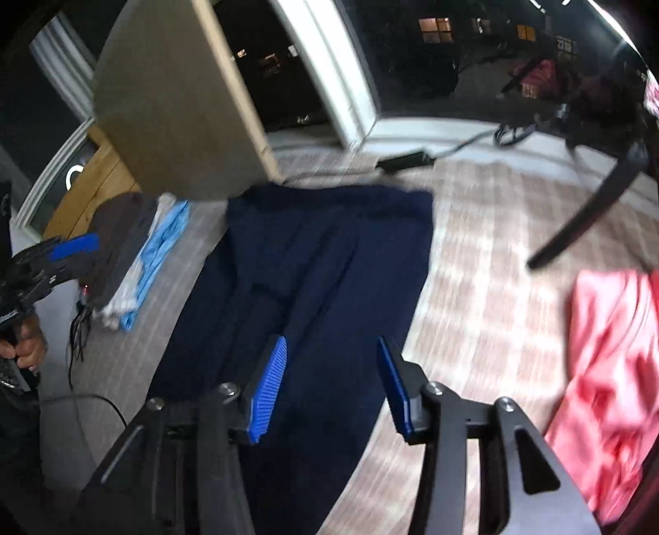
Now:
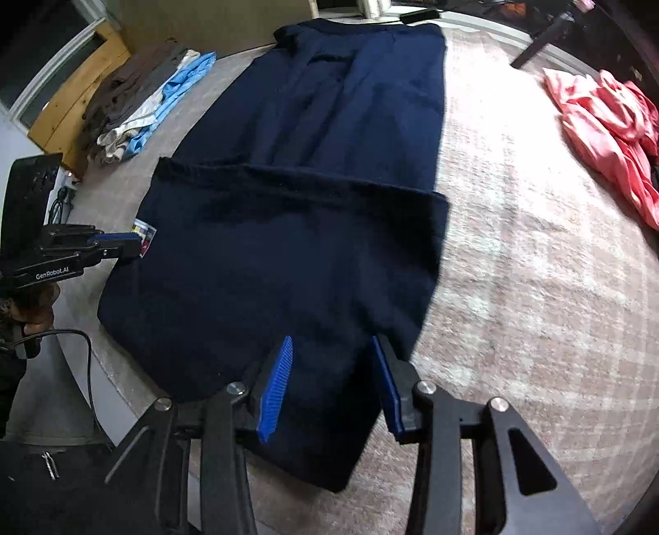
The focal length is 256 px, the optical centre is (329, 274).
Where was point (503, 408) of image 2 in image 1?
on the gripper
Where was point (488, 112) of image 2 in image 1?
hidden
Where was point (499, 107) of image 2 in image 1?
hidden
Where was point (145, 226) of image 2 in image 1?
hidden
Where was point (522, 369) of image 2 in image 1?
out of view
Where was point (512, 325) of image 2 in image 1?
out of view
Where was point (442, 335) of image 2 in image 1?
out of view
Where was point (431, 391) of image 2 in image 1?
on the gripper
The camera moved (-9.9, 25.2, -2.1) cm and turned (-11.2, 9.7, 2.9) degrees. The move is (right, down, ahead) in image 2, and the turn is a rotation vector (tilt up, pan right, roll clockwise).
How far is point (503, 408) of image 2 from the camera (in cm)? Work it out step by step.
In image 1: it moves with the camera, so can't triangulate
Estimated depth: about 6.1 cm
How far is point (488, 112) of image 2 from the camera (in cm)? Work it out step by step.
In image 1: hidden, so can't triangulate
Estimated depth: about 18.0 cm
